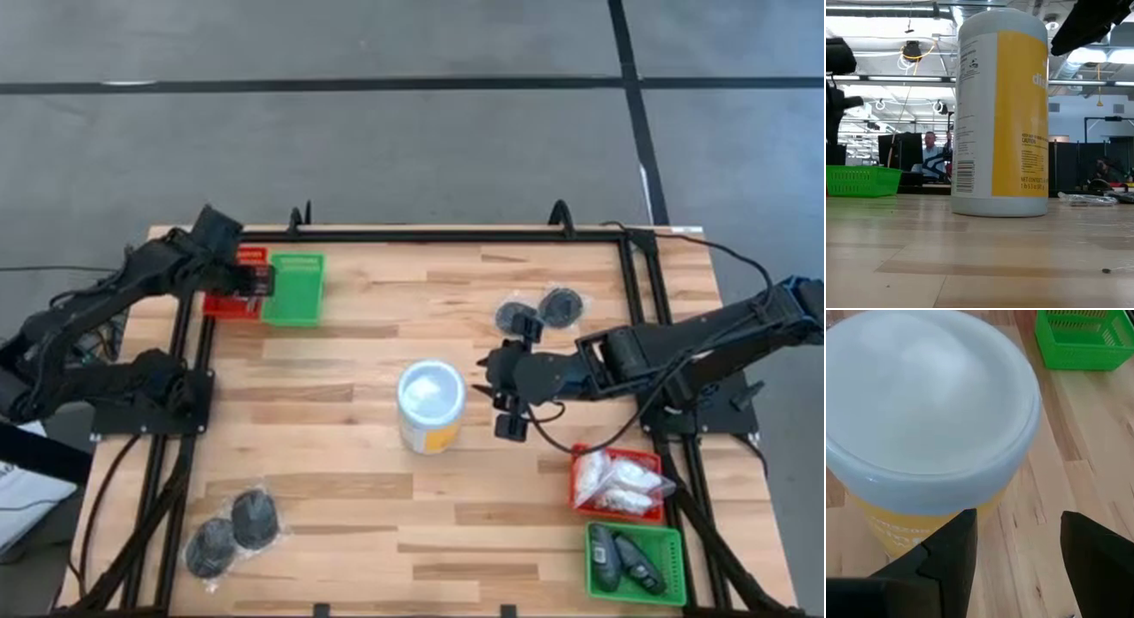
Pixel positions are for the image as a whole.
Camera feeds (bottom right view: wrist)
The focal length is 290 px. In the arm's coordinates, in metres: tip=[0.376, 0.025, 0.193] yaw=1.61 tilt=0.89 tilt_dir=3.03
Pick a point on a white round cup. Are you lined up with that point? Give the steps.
White round cup: at (918, 415)
Spot straight below the gripper: (967, 590)
Error right in the picture ~ -0.043 m
Error up in the picture ~ 0.041 m
Picture right, in the arm's axes = (cos(yaw), sin(yaw)) = (cos(1.61), sin(1.61)) = (-0.039, 0.999)
Picture up, in the arm's axes = (-sin(yaw), cos(yaw)) = (-0.999, -0.039)
Move = error right * picture right + error up * picture up = -0.043 * (-0.039, 0.999) + 0.041 * (-0.999, -0.039) = (-0.039, -0.045) m
Target = tip + move = (0.376, 0.025) + (-0.039, -0.045) = (0.337, -0.020) m
Length of the move = sqrt((-0.039)**2 + (-0.045)**2) = 0.060 m
Lined up (within 0.02 m)? 0.060 >= 0.02, so no
